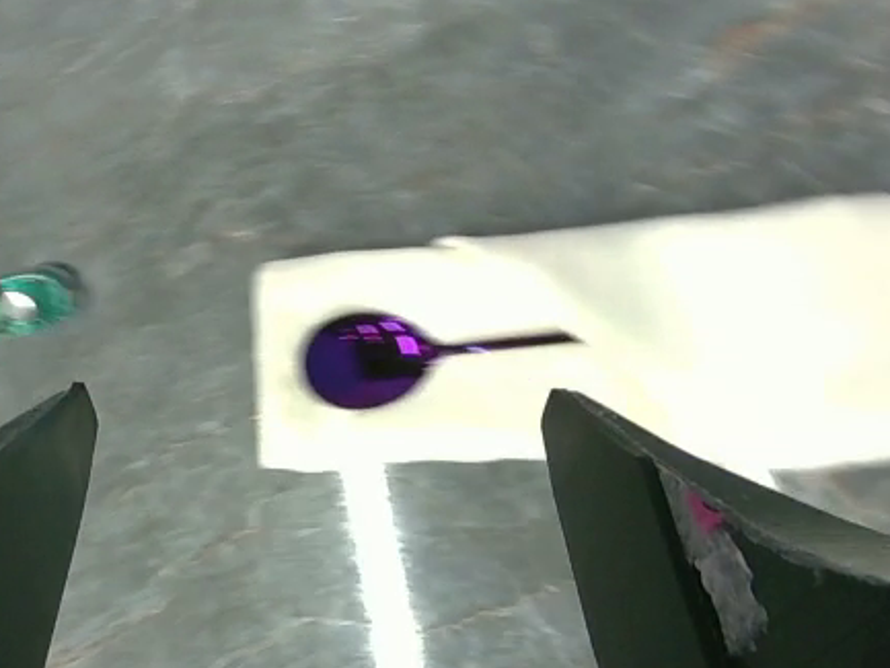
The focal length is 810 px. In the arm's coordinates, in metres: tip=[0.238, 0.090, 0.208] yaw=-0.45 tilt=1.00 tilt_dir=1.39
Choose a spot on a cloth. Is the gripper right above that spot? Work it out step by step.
Cloth: pixel (775, 338)
Going straight down, the gripper lands at: (498, 384)
Gap right in the image ~ 0.095 m
Gap up in the image ~ 0.016 m
Image right, in the arm's axes = (cos(yaw), sin(yaw)) = (cos(-0.45), sin(-0.45)) = (0.900, -0.435)
Image up, in the arm's axes = (-sin(yaw), cos(yaw)) = (0.435, 0.900)
Move = gap right * image right + gap up * image up = 0.095 * (0.900, -0.435) + 0.016 * (0.435, 0.900) = (0.092, -0.027) m
Target = tip + move = (0.238, 0.090) + (0.092, -0.027) = (0.330, 0.063) m
Length of the move = sqrt(0.092**2 + (-0.027)**2) = 0.096 m
Lined up (within 0.02 m)? 0.096 >= 0.02, so no
